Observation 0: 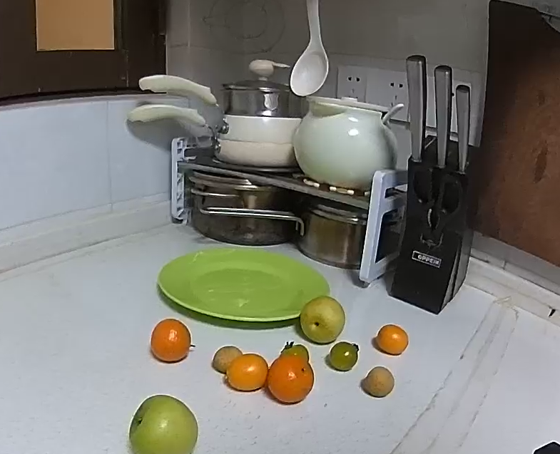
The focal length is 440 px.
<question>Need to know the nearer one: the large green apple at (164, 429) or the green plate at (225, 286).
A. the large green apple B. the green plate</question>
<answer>A. the large green apple</answer>
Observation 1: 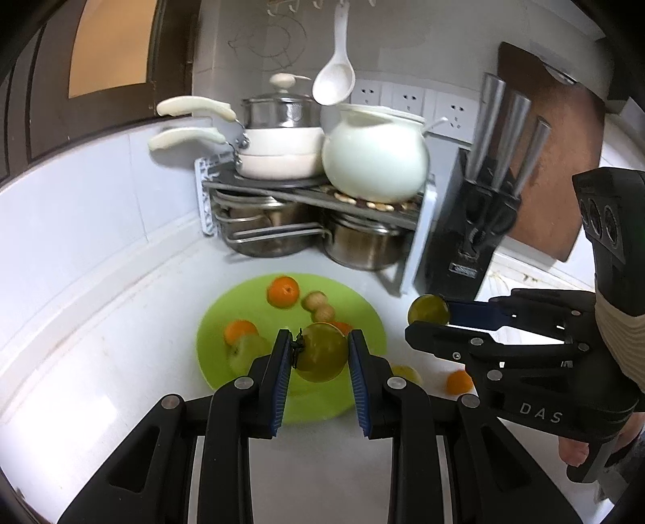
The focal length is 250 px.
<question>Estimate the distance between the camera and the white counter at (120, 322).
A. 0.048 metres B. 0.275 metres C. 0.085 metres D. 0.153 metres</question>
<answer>B. 0.275 metres</answer>
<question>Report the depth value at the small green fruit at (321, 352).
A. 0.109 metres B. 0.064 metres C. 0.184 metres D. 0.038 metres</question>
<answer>A. 0.109 metres</answer>
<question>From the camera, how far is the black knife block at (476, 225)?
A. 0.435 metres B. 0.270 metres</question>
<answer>B. 0.270 metres</answer>
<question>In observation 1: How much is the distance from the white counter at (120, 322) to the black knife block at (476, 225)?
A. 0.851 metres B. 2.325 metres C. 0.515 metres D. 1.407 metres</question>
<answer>C. 0.515 metres</answer>
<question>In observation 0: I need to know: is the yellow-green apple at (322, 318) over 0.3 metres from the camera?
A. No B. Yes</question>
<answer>B. Yes</answer>
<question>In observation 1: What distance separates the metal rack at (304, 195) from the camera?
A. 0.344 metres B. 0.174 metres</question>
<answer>A. 0.344 metres</answer>
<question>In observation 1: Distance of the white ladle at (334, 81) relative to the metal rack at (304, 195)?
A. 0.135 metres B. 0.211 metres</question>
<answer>B. 0.211 metres</answer>
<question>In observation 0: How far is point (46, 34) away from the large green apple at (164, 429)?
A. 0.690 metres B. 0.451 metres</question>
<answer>A. 0.690 metres</answer>
